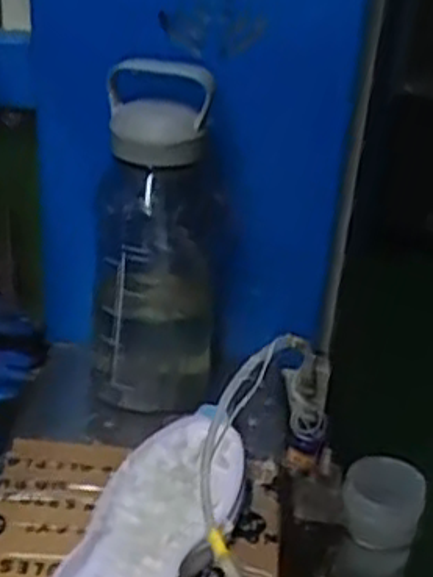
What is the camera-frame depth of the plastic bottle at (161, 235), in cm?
81.6
